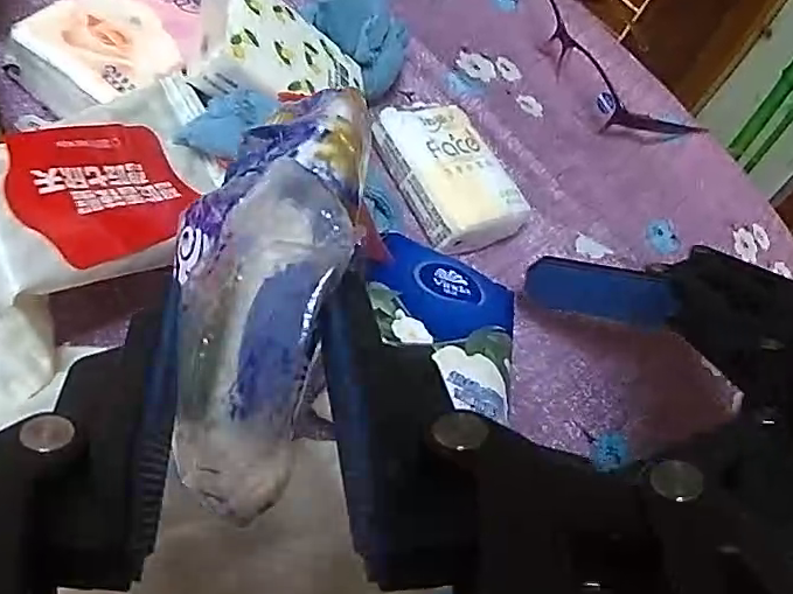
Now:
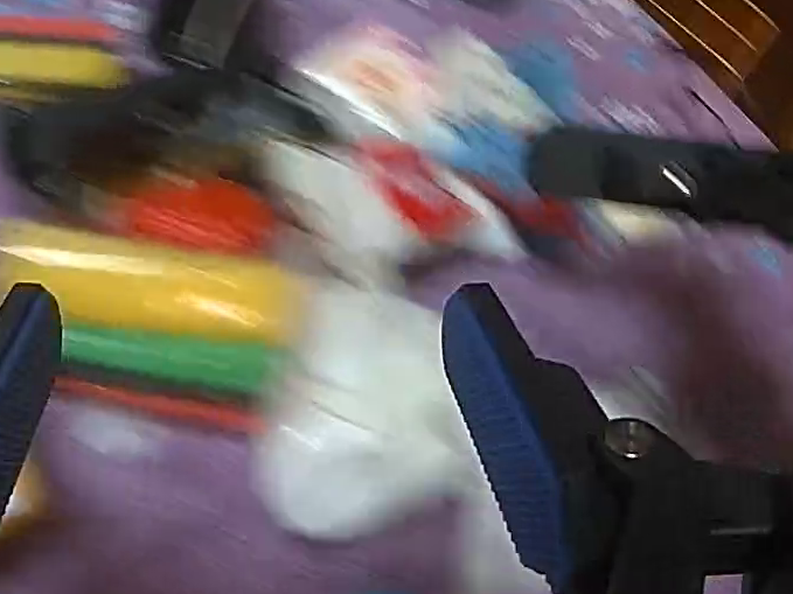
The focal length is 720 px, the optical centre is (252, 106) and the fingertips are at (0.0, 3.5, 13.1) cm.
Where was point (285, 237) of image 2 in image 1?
out of view
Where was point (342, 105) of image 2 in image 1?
[47, 76]
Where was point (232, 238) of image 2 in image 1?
out of view
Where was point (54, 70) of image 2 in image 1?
out of view
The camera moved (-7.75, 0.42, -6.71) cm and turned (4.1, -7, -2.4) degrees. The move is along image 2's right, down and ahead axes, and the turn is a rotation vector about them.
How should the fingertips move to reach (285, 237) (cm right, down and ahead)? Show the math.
In image 1: out of view, so can't triangulate
Depth ≈ 23.0 cm
Right of the camera = (x - centre x) * depth / focal length = (285 - 252) * 23.0 / 720 = 1.1 cm
Down from the camera = (y - centre y) * depth / focal length = (237 - 106) * 23.0 / 720 = 4.2 cm
From the fingertips = (right, down, depth) - fingertips = (1.1, 4.2, 23.0) - (0.0, 3.5, 13.1) = (1.1, 0.7, 9.9) cm
If I closed now, would that point be between the fingertips? no
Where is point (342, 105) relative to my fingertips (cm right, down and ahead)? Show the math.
In image 1: (47, 76)
Lens distortion: small
Without the rotation = (47, 76) rotated by (-4.1, 7, 2.4) degrees = (140, 121)
Shift in x = 140 - 342 = -202 px
Pixels from centre = 140 - 252 = -112 px
Depth = (focal length * move right - pixels from centre * move ahead) / shift = (720 * (-7.75) - (-112) * (-6.71)) / (-202) = (-5580 - 751.52) / (-202) = -6331.52 / (-202) = 31.3 cm
Right of the camera = (x - centre x) * depth / focal length = (342 - 252) * 31.3 / 720 = 3.9 cm
Down from the camera = (y - centre y) * depth / focal length = (105 - 106) * 31.3 / 720 = 0.0 cm
From the fingertips = (right, down, depth) - fingertips = (3.9, 0.0, 31.3) - (0.0, 3.5, 13.1) = (3.9, -3.5, 18.2) cm
If I closed now, would that point be between the fingertips? no
